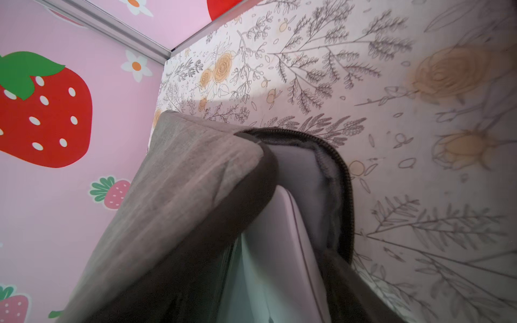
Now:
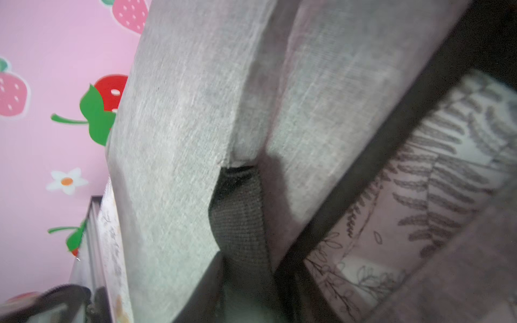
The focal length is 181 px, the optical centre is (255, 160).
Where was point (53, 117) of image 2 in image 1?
[50, 315]
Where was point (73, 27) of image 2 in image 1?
[70, 233]
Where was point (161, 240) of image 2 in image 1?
out of view
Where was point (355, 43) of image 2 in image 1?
out of view
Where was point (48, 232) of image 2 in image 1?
out of view
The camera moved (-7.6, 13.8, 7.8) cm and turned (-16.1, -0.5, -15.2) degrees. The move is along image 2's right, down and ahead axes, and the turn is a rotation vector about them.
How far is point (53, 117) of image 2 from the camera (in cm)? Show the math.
In image 1: (50, 315)
Lens distortion: small, but non-square pixels can throw off triangulation
Depth ≈ 33.8 cm
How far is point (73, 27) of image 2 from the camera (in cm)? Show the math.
In image 1: (70, 233)
Lens distortion: small, but non-square pixels can throw off triangulation
Depth ≈ 30.0 cm
